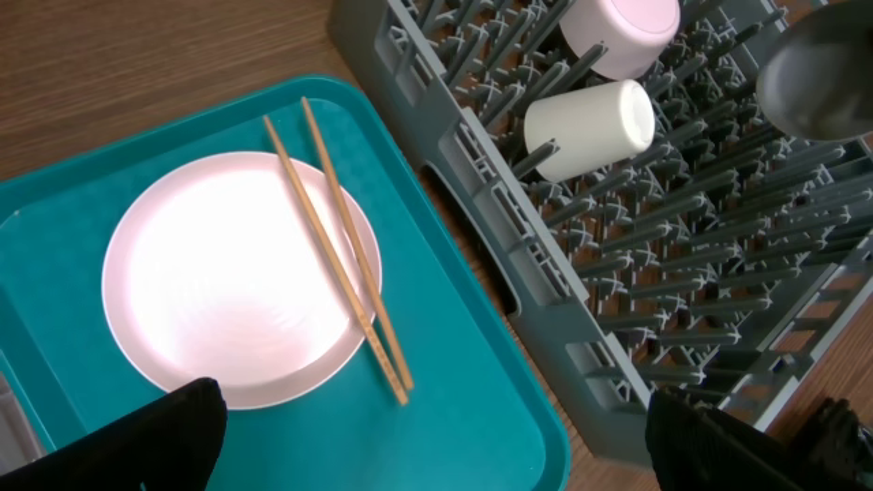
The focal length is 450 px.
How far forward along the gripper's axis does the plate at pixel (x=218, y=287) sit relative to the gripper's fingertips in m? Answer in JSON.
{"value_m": 0.204}

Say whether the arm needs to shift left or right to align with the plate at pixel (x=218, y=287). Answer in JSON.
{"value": "left"}

